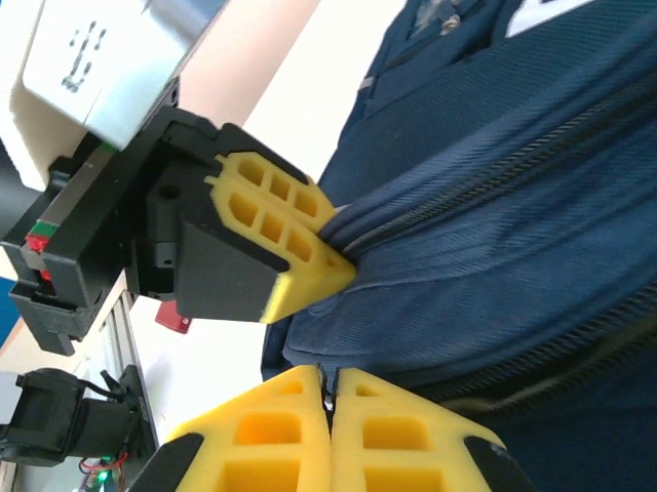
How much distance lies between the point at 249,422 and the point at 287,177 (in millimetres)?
104

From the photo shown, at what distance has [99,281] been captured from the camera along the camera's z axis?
0.114m

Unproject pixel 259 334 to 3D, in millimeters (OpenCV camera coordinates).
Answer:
(-66, 87, 394)

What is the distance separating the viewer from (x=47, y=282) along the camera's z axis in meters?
0.113

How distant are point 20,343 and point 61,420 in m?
0.368

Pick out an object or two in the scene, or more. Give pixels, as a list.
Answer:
- bag (493, 256)

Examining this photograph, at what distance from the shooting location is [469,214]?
12.0cm

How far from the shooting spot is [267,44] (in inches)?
27.55

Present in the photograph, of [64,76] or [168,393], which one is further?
[168,393]

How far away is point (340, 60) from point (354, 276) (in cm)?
43.9

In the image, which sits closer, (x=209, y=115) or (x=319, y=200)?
(x=319, y=200)

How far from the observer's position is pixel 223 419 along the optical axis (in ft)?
0.222

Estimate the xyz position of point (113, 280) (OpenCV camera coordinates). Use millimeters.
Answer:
(-67, 11, 127)

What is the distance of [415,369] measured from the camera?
4.99 inches

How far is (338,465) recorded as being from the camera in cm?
5.6

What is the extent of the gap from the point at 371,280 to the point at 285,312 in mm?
34

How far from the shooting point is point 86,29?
7.9cm

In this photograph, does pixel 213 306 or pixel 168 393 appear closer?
pixel 213 306
